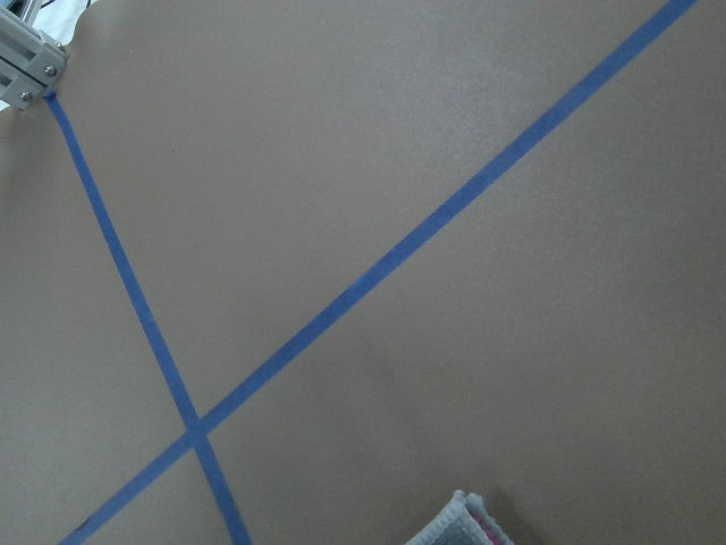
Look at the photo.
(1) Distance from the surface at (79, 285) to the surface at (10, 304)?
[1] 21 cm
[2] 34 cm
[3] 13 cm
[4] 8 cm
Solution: [4] 8 cm
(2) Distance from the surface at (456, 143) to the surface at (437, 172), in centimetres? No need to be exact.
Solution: 2 cm
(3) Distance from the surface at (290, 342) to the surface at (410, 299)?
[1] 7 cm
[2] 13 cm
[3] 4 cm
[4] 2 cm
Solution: [1] 7 cm
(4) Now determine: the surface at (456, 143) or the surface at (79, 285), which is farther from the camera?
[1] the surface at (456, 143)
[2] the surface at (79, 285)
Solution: [2] the surface at (79, 285)
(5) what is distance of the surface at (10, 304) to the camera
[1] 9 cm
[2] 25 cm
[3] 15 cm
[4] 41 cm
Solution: [4] 41 cm
